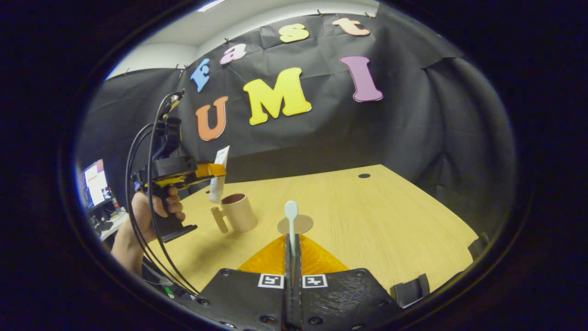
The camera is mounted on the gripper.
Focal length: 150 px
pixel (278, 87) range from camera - 68.9 centimeters
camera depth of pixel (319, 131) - 67.5 centimeters
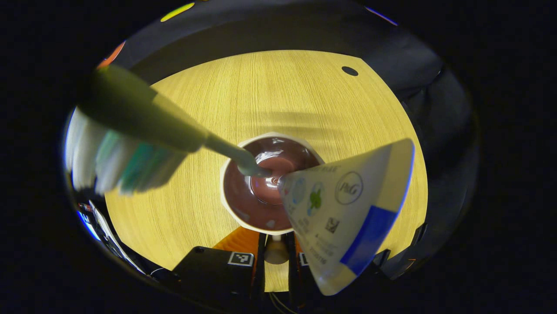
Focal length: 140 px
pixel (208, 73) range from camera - 25.5 centimeters
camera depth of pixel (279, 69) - 26.8 centimeters
